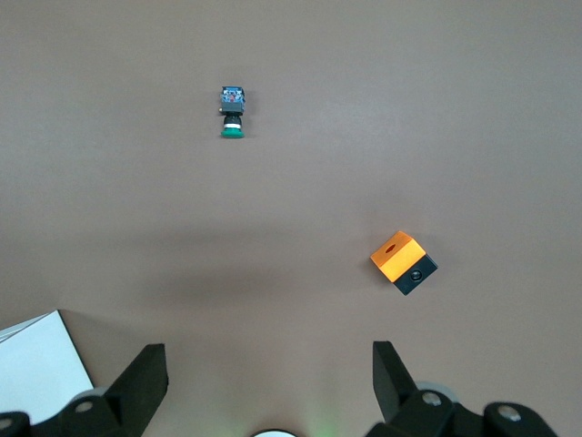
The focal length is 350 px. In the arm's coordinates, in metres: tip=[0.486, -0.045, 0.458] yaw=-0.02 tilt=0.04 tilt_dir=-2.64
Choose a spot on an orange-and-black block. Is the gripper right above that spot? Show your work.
Orange-and-black block: pixel (401, 259)
Going straight down, the gripper lands at: (294, 217)
Error right in the image: about 0.171 m
Error up in the image: about -0.059 m
Image right, in the arm's axes = (cos(yaw), sin(yaw)) = (cos(-0.02), sin(-0.02)) = (1.000, -0.020)
Image up, in the arm's axes = (-sin(yaw), cos(yaw)) = (0.020, 1.000)
Move = error right * image right + error up * image up = 0.171 * (1.000, -0.020) + (-0.059) * (0.020, 1.000) = (0.170, -0.062) m
Target = tip + move = (0.486, -0.045) + (0.170, -0.062) = (0.656, -0.107) m
Length of the move = sqrt(0.170^2 + (-0.062)^2) = 0.181 m
Lined up (within 0.02 m)? 0.181 >= 0.02, so no
